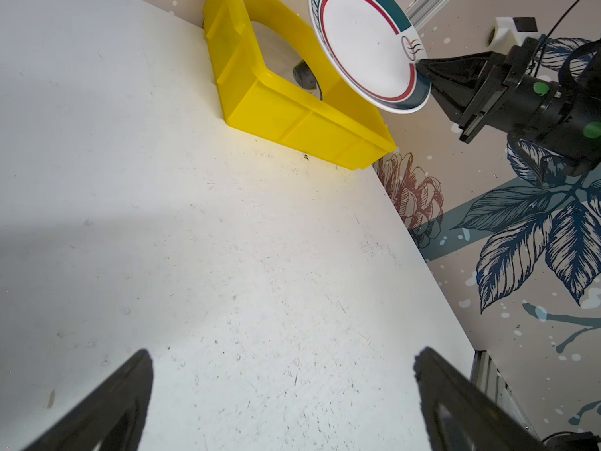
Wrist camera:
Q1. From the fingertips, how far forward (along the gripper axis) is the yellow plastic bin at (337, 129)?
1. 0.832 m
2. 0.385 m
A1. 2

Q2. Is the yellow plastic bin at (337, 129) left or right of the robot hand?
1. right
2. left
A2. 1

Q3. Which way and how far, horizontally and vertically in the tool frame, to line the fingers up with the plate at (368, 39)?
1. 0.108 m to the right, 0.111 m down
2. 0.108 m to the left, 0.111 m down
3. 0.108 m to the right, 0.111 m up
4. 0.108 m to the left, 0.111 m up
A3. 3

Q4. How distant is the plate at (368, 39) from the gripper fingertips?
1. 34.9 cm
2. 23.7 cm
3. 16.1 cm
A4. 1

